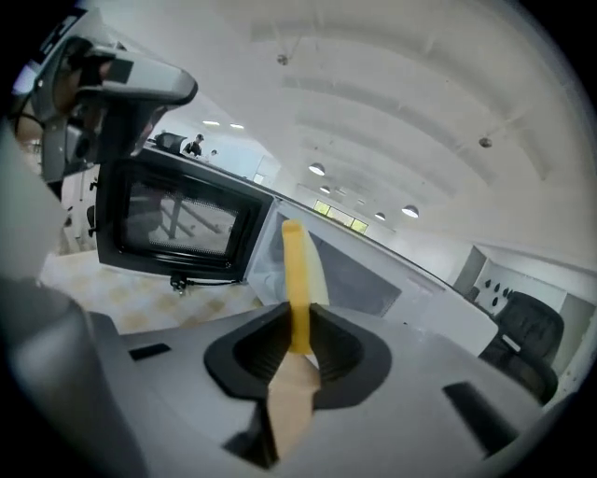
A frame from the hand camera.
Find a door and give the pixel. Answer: (178, 219)
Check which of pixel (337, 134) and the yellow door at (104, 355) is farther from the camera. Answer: not found
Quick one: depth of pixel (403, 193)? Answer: ~4.621 m
